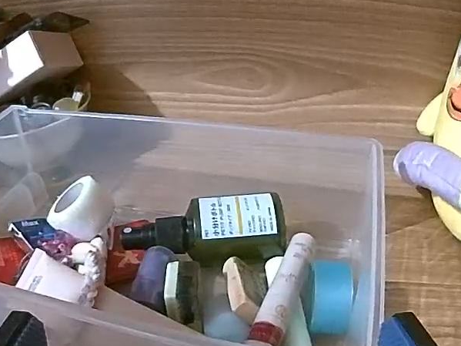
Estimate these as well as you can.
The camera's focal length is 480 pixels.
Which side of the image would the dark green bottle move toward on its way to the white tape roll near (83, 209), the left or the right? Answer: left
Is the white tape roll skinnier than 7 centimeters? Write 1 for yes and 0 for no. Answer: 1
